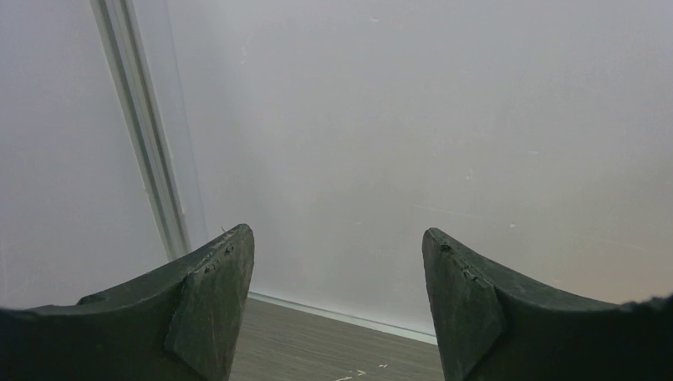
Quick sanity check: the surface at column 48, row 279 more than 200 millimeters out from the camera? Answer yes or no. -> Yes
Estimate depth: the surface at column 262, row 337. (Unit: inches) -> The camera is 21.8 inches from the surface at column 262, row 337.
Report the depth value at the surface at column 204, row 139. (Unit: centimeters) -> Roughly 48.8 centimeters.
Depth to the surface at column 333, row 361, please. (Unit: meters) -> Close to 0.524 meters.
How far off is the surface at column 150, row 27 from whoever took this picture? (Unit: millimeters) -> The depth is 418 millimeters.
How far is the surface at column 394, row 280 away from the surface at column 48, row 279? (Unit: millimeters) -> Close to 429 millimeters.
